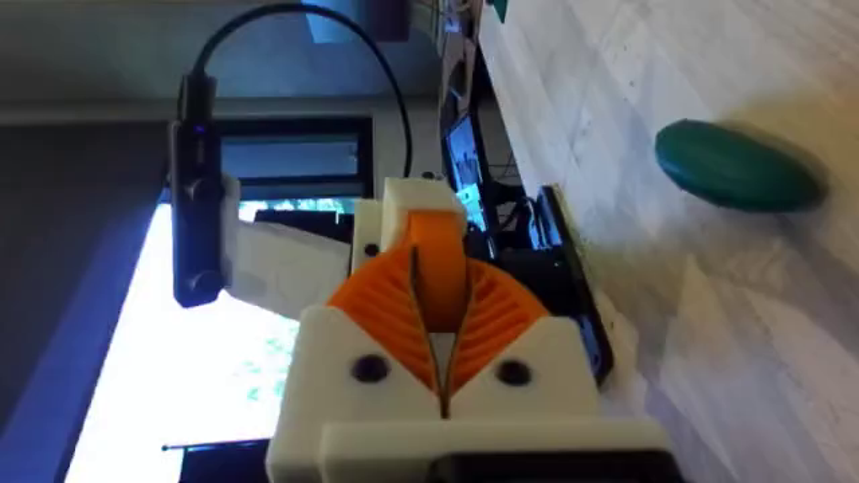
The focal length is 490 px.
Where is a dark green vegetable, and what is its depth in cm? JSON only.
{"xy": [738, 165], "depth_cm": 20.2}
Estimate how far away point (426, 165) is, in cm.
327.1
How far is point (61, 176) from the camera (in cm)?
296.5
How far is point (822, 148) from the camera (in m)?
0.190
